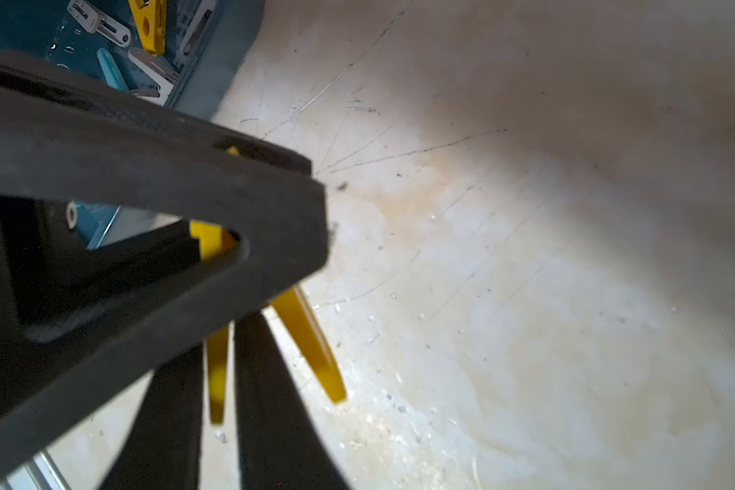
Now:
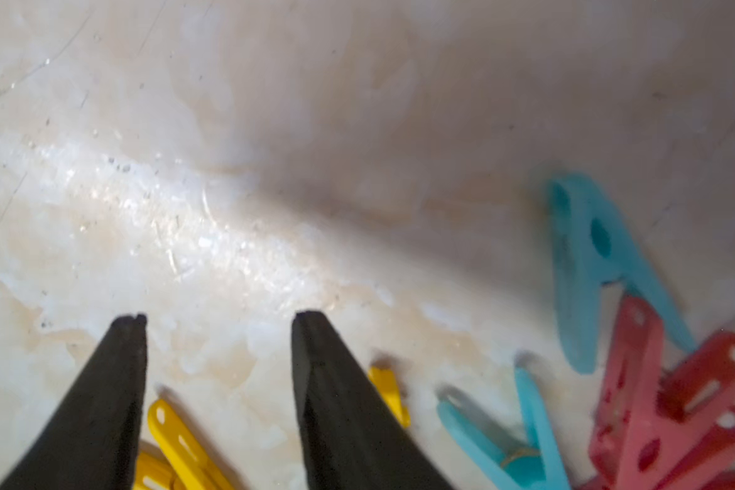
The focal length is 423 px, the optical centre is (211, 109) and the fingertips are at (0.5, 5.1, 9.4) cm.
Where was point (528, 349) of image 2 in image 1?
out of view
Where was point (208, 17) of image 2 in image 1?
[498, 313]
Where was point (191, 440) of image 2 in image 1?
out of view
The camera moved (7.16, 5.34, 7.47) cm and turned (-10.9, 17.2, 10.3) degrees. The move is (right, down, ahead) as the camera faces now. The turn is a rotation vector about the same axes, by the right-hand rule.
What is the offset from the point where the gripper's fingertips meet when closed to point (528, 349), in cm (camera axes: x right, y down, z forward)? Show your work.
Match in image 1: out of view, so can't triangulate
Estimated depth ≈ 13.7 cm
Right of the camera ≈ 10.3 cm
Down from the camera ≈ 7.3 cm
Offset = (right, down, depth) − fingertips = (10.3, 7.3, 13.7) − (0.5, 5.1, 9.4) = (9.8, 2.2, 4.3) cm
If I closed now, would that point be between the fingertips? no
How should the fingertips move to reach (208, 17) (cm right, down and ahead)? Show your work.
Match in image 1: (498, 313)
Lens distortion: small, but non-square pixels can throw off triangulation
Estimated depth ≈ 14.3 cm
Right of the camera ≈ -0.1 cm
Down from the camera ≈ -2.9 cm
Offset = (right, down, depth) − fingertips = (-0.1, -2.9, 14.3) − (0.5, 5.1, 9.4) = (-0.6, -8.0, 4.9) cm
If I closed now, would that point be between the fingertips? no
